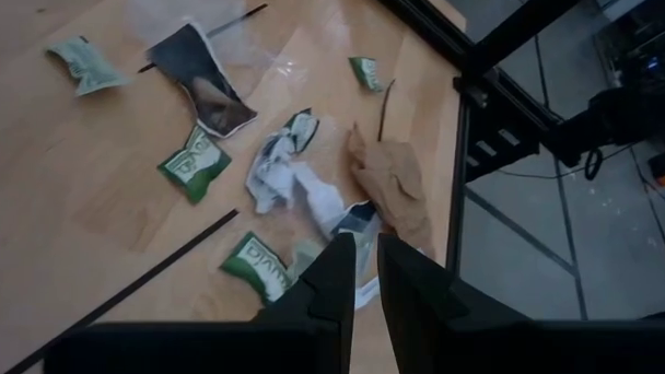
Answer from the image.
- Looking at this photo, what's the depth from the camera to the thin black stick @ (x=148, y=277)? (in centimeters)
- Approx. 21.1 centimeters.
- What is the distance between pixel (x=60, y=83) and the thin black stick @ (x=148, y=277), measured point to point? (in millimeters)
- Approx. 140 millimeters.
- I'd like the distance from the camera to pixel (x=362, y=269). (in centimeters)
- Approx. 29.5 centimeters.
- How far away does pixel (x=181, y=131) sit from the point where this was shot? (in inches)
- Approx. 10.3 inches.
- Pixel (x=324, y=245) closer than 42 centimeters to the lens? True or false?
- True.
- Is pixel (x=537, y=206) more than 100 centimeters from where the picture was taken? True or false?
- True.
